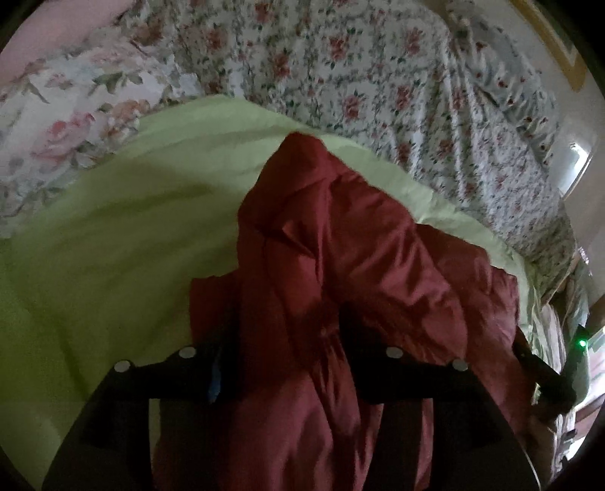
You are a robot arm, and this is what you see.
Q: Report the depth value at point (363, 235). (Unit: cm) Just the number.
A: 14.7
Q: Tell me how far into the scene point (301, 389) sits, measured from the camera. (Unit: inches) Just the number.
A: 3.5
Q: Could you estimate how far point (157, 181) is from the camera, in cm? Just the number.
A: 23.8
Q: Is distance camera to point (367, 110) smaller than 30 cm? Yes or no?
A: No
